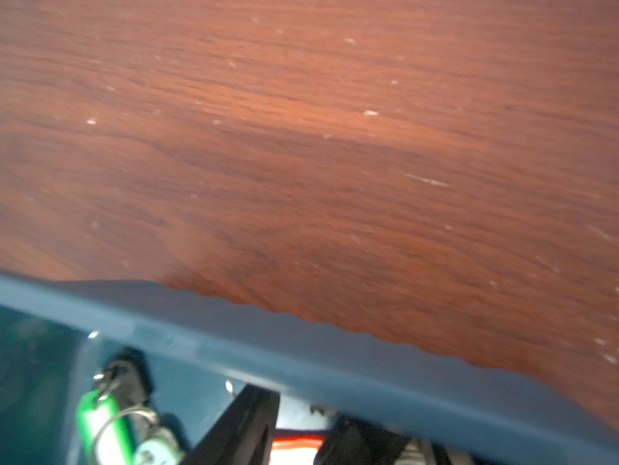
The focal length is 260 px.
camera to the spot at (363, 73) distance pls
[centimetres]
11.8
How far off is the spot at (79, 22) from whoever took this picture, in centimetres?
17.2
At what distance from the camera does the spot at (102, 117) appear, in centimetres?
16.0
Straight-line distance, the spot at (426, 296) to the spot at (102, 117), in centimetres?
19.3
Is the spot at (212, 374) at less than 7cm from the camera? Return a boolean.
False
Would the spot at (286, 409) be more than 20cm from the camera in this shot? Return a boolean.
False
